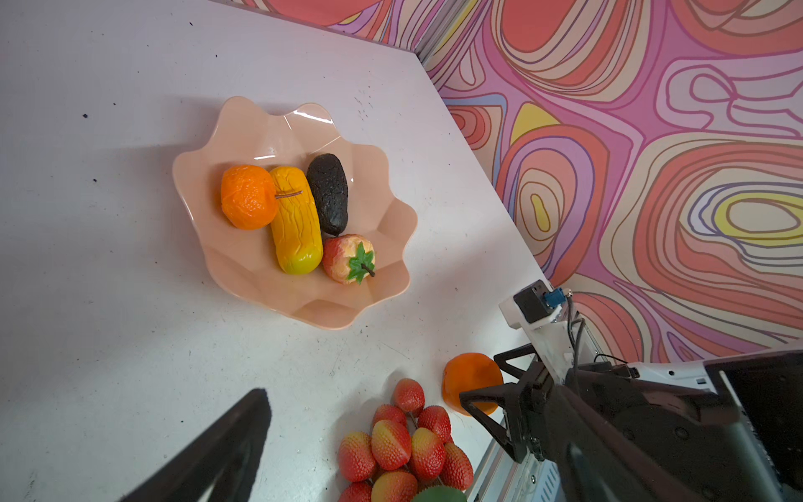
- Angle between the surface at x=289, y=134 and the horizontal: 46 deg
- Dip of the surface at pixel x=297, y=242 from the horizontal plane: 26 deg
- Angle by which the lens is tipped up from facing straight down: 44 deg
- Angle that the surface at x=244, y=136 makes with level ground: 47 deg
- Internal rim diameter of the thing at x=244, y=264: 0.240 metres
